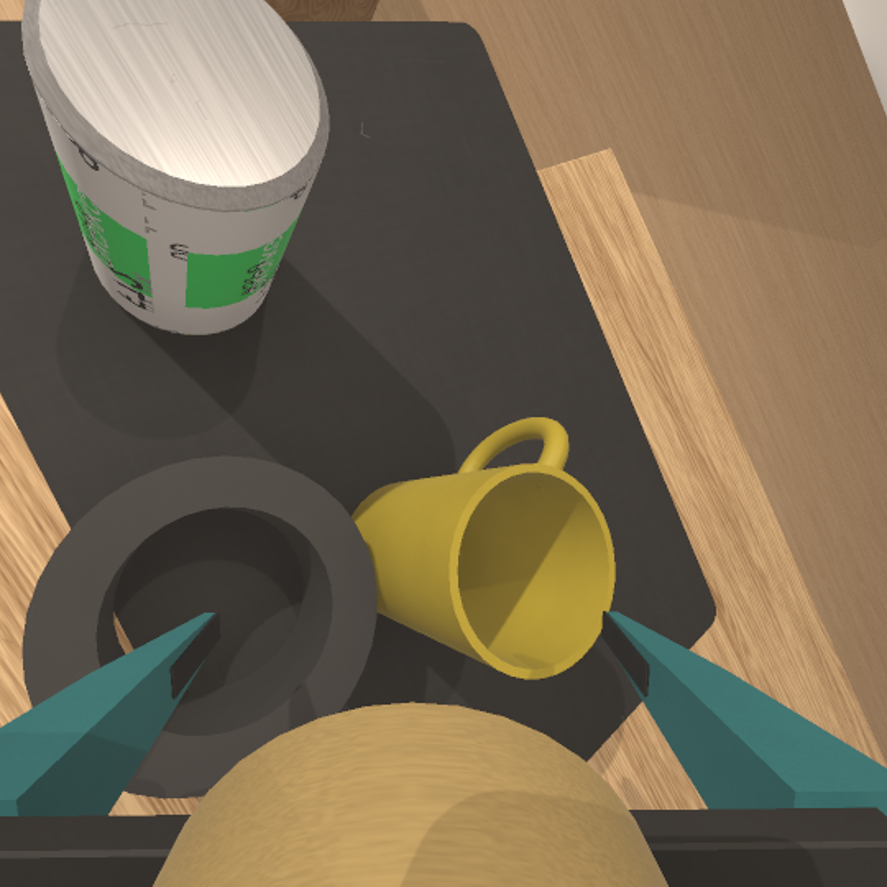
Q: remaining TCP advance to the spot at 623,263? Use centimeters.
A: 25cm
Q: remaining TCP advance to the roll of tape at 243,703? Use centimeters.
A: 4cm
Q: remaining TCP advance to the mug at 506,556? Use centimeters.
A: 9cm
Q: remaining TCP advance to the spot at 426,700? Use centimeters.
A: 10cm
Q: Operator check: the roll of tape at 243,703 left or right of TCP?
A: left
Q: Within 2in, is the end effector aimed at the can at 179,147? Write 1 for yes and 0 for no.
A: 0
